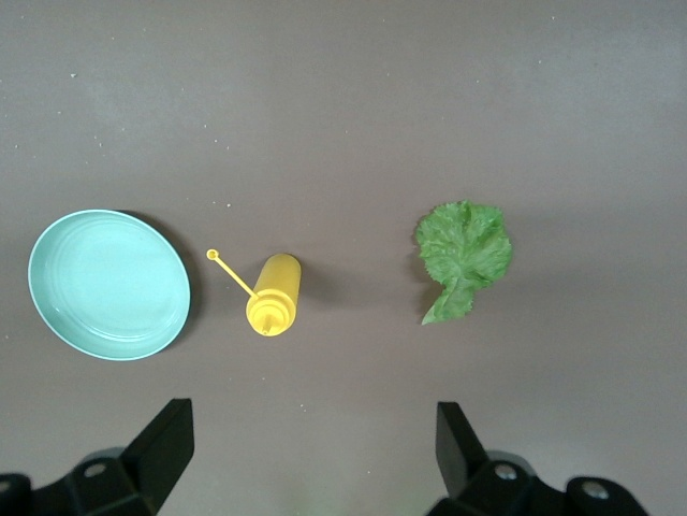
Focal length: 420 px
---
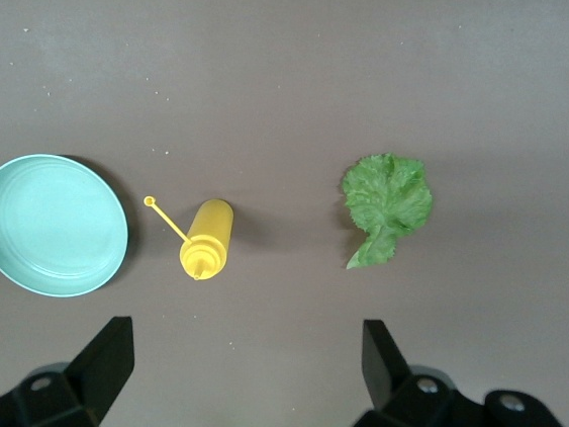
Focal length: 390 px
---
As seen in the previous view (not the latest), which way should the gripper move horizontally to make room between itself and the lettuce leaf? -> Left.
